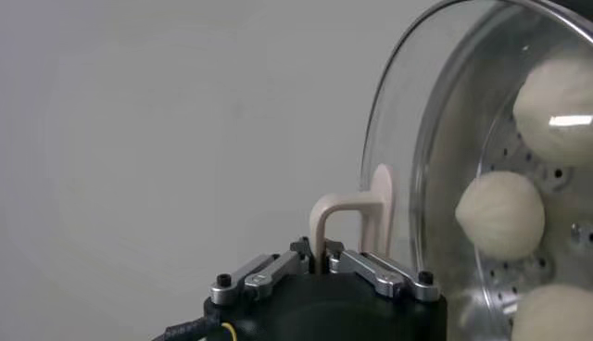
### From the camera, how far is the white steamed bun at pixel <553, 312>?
18.9cm

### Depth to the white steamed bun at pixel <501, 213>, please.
24.9cm

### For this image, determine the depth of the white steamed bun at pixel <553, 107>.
19.1cm

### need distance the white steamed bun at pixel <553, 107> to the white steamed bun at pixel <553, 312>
12.9cm

